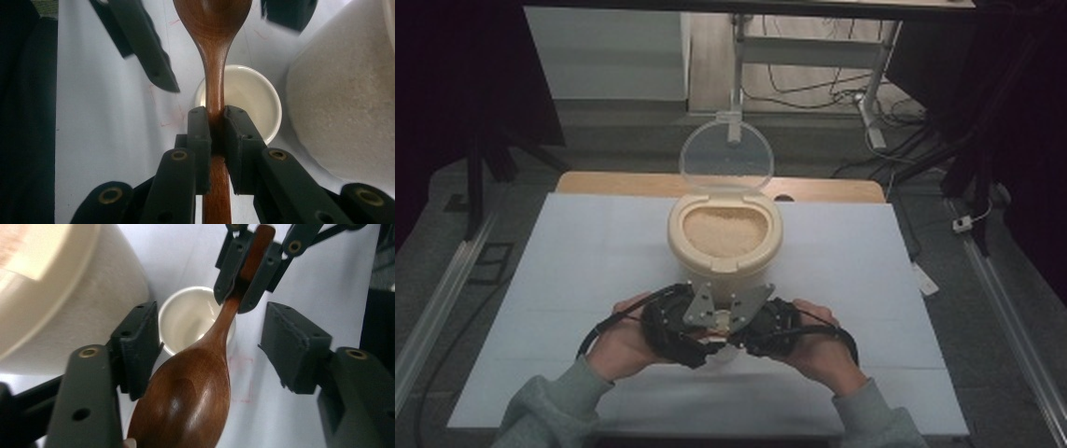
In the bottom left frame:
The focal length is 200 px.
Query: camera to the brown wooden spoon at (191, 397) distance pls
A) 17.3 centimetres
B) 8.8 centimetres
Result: B
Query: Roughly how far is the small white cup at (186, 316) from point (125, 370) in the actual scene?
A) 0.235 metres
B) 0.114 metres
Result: B
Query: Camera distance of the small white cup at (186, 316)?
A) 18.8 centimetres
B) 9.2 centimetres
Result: A
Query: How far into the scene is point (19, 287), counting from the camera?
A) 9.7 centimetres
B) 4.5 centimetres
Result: A
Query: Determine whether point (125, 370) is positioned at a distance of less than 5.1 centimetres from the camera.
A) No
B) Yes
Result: A
